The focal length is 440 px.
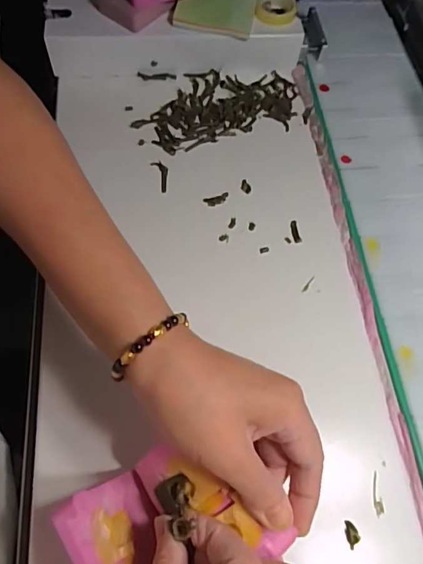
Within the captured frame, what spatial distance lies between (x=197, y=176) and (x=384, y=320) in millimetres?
207

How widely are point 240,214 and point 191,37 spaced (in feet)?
0.640

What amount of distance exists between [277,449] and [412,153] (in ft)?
1.067

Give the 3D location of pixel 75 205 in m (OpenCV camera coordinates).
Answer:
(-0.072, -0.041, 0.234)

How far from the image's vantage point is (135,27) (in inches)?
17.24

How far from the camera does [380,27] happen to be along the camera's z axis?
536 mm

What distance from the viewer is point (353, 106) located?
459 millimetres

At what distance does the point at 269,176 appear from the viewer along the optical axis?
421mm

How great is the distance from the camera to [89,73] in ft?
1.536

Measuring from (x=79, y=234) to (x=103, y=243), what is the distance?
13mm

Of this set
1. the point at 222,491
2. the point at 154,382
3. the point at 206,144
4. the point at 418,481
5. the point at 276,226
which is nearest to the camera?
the point at 154,382

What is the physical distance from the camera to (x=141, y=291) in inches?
9.03

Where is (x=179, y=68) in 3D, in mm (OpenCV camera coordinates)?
(-34, -224, 472)

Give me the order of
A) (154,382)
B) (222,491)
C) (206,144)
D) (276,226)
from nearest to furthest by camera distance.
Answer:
(154,382) < (222,491) < (276,226) < (206,144)

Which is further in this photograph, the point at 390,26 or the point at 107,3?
the point at 390,26

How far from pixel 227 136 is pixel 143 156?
0.088 metres

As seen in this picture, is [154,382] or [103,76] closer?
[154,382]

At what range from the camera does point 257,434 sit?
0.230 m

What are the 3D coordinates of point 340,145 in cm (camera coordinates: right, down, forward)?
(12.3, -13.1, 43.5)

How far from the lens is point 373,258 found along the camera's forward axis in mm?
380

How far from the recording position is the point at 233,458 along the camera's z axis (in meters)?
0.214

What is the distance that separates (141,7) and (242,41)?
103mm
